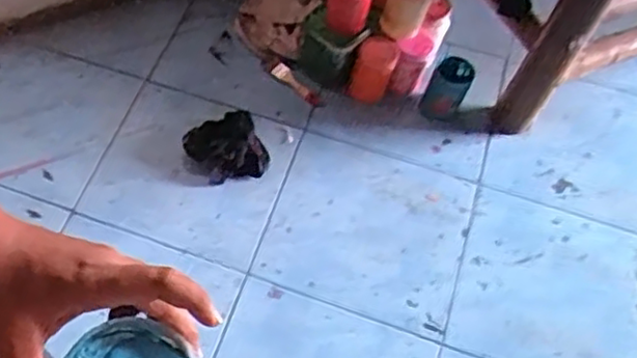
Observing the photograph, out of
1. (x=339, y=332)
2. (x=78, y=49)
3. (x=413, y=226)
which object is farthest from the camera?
(x=78, y=49)

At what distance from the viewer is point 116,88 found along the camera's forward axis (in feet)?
5.324

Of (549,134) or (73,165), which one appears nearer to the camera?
(73,165)

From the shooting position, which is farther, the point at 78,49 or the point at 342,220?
the point at 78,49

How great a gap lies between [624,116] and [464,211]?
44.4 cm

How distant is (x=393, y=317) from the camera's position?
1376 millimetres

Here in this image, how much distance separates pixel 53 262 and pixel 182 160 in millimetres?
1174

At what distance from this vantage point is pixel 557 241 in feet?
4.998

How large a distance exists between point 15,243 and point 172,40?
1.448m

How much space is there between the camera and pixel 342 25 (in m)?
1.547

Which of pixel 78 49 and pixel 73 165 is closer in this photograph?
pixel 73 165

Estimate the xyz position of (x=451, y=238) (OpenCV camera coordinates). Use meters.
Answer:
(0.261, 0.122, 1.482)

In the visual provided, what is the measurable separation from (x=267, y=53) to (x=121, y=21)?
38.5 cm

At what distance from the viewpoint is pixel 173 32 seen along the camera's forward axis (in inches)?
69.59

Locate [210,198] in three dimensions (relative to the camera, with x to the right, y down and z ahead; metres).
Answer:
(-0.232, 0.041, 1.471)

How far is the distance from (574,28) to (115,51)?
989 mm

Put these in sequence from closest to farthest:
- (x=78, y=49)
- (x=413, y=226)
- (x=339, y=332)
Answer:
1. (x=339, y=332)
2. (x=413, y=226)
3. (x=78, y=49)

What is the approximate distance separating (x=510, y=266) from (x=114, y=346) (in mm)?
1186

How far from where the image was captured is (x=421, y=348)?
53.56 inches

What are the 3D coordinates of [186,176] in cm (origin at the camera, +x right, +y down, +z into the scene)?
(-28.6, -0.5, 148.4)

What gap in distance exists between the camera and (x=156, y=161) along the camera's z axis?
1507 millimetres

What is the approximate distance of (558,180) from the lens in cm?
159.4

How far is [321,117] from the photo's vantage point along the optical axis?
5.285 ft
